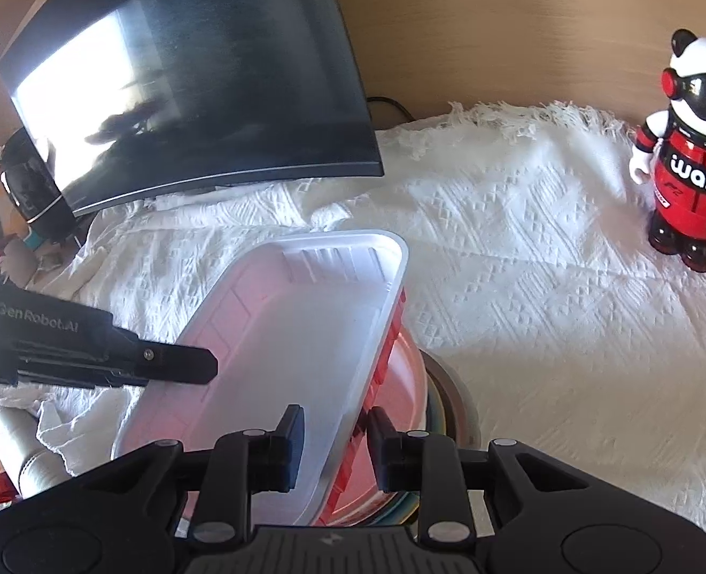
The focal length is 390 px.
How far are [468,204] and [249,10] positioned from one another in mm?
309

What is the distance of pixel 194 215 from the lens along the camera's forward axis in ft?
1.649

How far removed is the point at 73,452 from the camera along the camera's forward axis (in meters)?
0.342

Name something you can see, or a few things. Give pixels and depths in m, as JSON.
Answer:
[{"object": "dark curved monitor", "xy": [199, 83], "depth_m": 0.411}]

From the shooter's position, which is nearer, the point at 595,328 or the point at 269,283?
the point at 269,283

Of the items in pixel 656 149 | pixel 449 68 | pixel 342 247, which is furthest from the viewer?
pixel 449 68

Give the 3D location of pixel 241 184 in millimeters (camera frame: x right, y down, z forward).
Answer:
(-142, -134, 497)

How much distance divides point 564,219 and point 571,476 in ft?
1.221

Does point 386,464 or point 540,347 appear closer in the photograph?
point 386,464

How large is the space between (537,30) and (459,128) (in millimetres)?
152

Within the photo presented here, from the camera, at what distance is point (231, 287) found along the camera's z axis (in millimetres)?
206

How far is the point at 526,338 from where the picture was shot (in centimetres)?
33.4

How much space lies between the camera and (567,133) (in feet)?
1.243

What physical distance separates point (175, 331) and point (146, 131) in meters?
0.293

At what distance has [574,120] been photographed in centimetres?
36.9

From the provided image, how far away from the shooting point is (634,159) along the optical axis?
317mm

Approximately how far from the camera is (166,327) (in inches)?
17.50

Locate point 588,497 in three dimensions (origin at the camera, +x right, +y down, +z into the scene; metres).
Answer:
(0.045, 0.038, 0.059)
